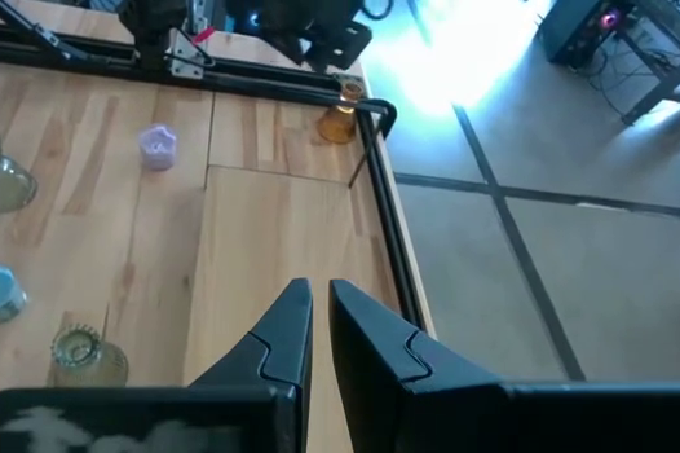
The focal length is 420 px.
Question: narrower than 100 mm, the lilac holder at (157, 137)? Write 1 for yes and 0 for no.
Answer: 1

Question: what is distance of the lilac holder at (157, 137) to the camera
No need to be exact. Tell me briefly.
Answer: It's 586 mm away.

